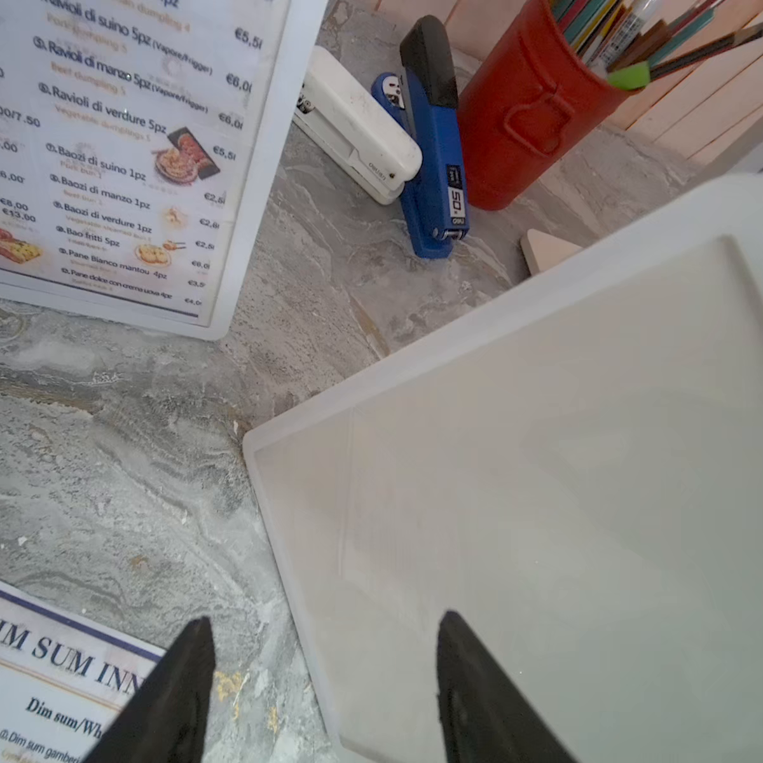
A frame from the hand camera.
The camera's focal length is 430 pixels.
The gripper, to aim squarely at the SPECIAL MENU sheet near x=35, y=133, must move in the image up.
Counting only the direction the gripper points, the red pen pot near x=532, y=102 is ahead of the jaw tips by 26.5 cm.
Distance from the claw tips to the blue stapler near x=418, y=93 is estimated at 33.2 cm.
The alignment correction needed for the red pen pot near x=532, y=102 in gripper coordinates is 13.6 cm to the right and 11.9 cm up.
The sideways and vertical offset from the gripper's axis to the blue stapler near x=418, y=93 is 6.7 cm to the right and 12.7 cm up.
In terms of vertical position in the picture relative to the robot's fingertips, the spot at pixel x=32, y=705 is further down.
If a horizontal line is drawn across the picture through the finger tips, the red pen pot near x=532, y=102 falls above it.
